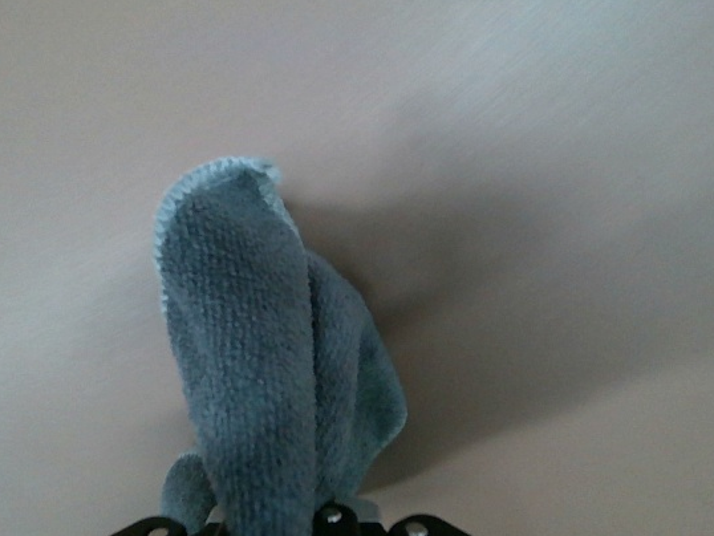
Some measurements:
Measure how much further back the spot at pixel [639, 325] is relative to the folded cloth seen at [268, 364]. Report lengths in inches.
3.0 inches

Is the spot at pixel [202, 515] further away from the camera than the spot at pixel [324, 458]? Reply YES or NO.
YES

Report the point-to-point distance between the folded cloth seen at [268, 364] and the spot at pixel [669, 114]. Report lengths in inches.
5.7 inches

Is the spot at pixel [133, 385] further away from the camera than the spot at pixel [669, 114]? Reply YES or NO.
YES

